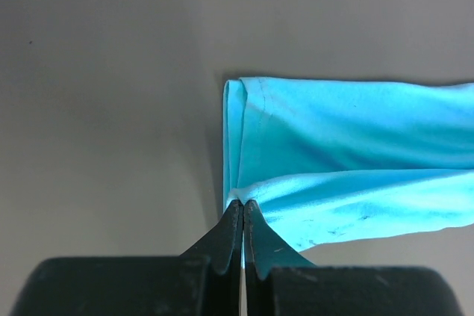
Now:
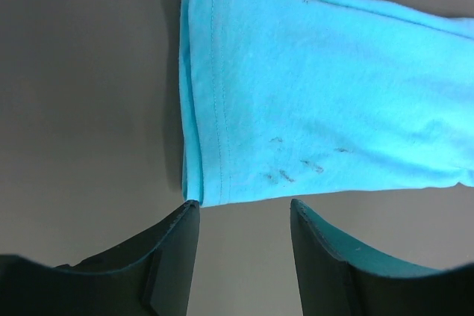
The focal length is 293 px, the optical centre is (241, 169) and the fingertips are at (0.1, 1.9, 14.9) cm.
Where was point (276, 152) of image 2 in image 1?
[307, 228]
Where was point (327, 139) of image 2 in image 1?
[352, 213]
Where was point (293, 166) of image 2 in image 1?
[321, 236]
